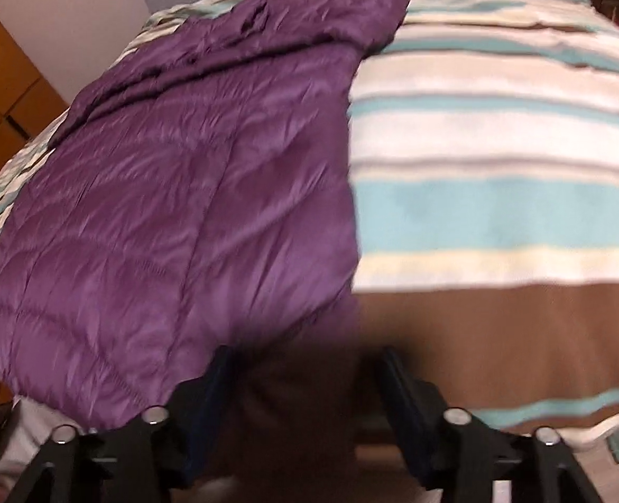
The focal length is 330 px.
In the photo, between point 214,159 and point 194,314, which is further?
point 214,159

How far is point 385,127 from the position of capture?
0.190 m

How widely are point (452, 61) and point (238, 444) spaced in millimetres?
298

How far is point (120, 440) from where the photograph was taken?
0.200ft

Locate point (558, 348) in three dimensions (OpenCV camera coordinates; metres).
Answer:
(0.096, 0.035, 0.094)

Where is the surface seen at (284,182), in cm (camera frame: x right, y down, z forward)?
(-1.3, -3.6, 16.4)

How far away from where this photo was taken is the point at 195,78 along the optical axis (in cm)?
29.2

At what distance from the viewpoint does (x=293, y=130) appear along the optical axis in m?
0.190

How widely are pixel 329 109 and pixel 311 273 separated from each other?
11.7 cm

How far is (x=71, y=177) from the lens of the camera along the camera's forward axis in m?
0.258

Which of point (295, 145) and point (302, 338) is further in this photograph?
point (295, 145)

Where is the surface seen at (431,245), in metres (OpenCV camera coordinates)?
(0.053, -0.003, 0.135)

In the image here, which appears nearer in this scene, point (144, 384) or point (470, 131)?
point (144, 384)

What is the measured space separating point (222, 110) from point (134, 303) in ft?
0.544

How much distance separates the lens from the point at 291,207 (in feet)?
0.501

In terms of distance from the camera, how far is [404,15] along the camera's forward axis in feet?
0.947

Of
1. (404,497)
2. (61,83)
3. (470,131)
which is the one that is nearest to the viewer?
(404,497)

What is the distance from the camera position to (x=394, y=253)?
0.137 m

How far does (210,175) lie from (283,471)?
0.551 feet

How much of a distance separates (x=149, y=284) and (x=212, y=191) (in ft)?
0.219

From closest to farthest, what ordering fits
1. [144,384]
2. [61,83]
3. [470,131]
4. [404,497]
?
[404,497] → [144,384] → [470,131] → [61,83]

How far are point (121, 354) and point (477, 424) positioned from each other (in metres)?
0.145

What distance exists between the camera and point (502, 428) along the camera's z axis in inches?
3.56
